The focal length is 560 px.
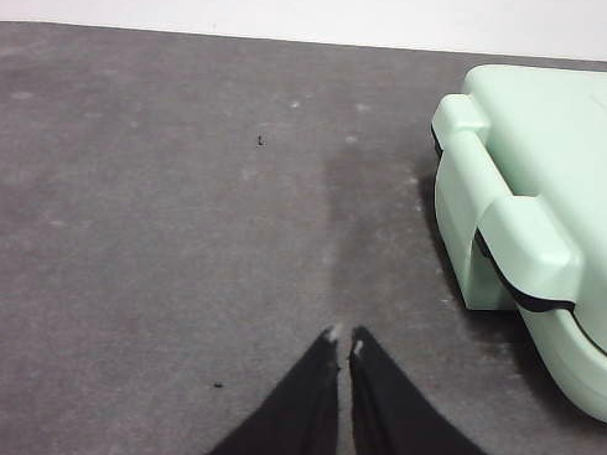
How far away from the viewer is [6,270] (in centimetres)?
31.4

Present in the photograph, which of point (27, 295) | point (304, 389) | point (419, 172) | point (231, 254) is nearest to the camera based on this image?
point (304, 389)

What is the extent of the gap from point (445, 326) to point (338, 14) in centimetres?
48.7

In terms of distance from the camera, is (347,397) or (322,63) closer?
(347,397)

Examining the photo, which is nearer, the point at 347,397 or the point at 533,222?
the point at 533,222

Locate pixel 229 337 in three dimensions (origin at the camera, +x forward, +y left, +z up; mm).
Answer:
(281, 36, -54)

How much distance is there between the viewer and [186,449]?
9.15 inches

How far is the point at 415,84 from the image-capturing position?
1.904 feet

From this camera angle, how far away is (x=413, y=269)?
0.330 m

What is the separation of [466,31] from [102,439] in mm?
623

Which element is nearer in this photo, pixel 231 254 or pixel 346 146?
pixel 231 254

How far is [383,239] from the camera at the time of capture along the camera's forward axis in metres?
0.354

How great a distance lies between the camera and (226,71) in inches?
22.79

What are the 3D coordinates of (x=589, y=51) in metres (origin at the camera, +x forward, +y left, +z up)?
(0.700, -0.369, 0.228)

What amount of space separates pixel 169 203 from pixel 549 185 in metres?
0.235

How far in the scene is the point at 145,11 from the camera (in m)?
0.662

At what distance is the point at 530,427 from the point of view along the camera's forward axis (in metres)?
0.245

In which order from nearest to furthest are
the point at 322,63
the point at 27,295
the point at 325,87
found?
the point at 27,295, the point at 325,87, the point at 322,63

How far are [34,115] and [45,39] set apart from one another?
204 mm

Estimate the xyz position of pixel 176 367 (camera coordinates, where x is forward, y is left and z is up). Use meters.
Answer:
(0.265, 0.058, -0.064)

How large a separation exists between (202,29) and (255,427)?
65.8 cm

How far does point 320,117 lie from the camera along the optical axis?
50.2 cm

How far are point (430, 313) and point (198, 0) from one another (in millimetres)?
507
